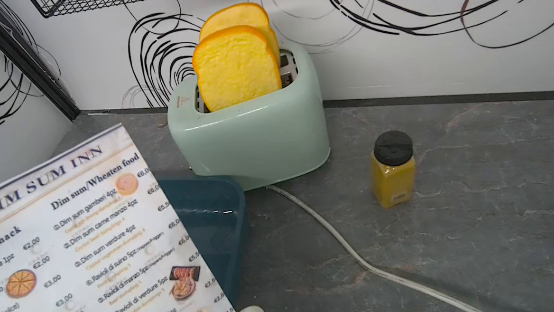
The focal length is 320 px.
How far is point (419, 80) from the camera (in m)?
0.54
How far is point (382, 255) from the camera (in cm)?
42.2
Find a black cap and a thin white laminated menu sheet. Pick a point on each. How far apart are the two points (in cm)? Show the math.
Black cap: at (392, 144), depth: about 38.4 cm
Thin white laminated menu sheet: at (63, 260), depth: about 19.6 cm
Offset across the image: about 30.1 cm
Depth offset = 38.4 - 19.6 = 18.8 cm
Distance = sqrt(offset across the image^2 + depth offset^2) = sqrt(30.1^2 + 18.8^2) = 35.5 cm
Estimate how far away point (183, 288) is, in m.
0.21
